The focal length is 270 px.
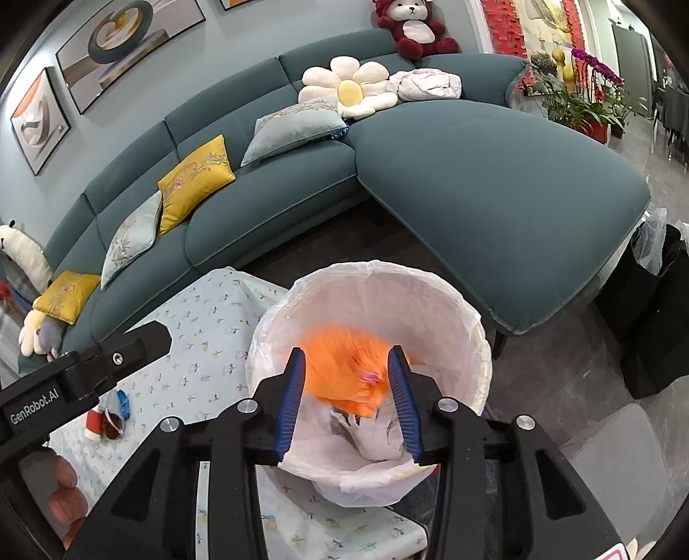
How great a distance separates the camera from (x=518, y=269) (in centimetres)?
35.8

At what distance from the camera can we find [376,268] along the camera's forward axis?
315mm

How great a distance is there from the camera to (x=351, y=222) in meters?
1.194

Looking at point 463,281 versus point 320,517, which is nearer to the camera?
point 320,517

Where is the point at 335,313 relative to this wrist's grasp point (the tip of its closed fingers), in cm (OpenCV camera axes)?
(-1.5, -0.4, 23.1)

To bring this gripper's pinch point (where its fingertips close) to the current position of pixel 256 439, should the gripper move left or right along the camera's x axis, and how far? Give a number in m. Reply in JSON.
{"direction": "left", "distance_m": 0.029}

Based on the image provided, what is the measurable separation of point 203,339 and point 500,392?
669 millimetres

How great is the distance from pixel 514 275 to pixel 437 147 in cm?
41.5

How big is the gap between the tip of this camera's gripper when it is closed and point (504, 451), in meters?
0.084

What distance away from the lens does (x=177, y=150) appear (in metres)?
1.086

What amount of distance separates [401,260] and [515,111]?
0.744 m

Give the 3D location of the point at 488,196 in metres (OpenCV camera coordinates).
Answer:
(0.269, -0.176, 0.431)

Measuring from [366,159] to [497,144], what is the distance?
15.87 inches

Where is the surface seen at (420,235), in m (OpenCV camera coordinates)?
(0.164, -0.121, 0.572)

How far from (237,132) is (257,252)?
0.687 meters

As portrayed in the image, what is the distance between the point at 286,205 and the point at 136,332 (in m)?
0.816

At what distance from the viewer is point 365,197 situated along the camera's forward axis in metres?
0.983

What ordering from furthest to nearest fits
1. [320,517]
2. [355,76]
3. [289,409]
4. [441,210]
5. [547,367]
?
[355,76]
[547,367]
[441,210]
[320,517]
[289,409]

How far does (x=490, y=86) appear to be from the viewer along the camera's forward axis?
813 millimetres

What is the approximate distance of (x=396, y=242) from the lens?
3.376 feet

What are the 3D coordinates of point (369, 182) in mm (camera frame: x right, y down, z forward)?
(70, -326, 762)

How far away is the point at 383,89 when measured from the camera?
106.5 centimetres

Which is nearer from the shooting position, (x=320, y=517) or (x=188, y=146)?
(x=320, y=517)

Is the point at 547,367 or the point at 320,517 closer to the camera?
the point at 320,517

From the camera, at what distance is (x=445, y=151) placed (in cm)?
56.6

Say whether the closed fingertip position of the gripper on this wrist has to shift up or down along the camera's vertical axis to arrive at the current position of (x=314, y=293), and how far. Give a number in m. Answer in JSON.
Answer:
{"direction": "up", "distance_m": 0.033}

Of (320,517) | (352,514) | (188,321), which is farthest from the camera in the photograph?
(188,321)
